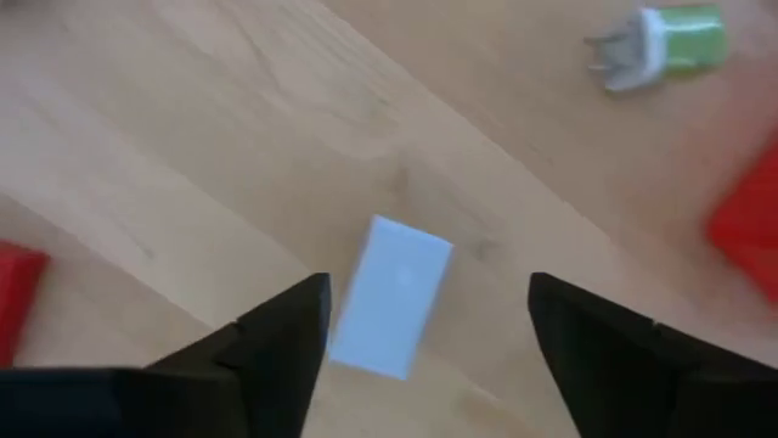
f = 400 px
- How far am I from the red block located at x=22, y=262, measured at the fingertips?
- The fingertips are 15.9 cm from the red block located at x=22, y=262.
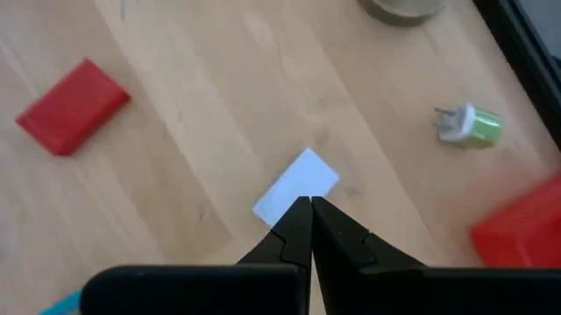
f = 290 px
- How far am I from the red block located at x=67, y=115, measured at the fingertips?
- The fingertips are 18.1 cm from the red block located at x=67, y=115.
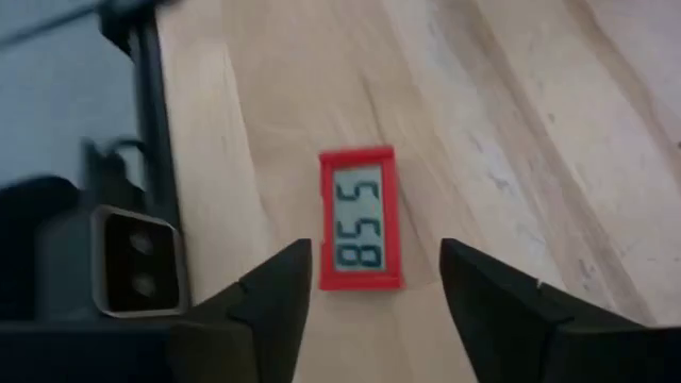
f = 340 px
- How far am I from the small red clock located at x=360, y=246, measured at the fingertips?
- The fingertips are 3.0 cm from the small red clock located at x=360, y=246.
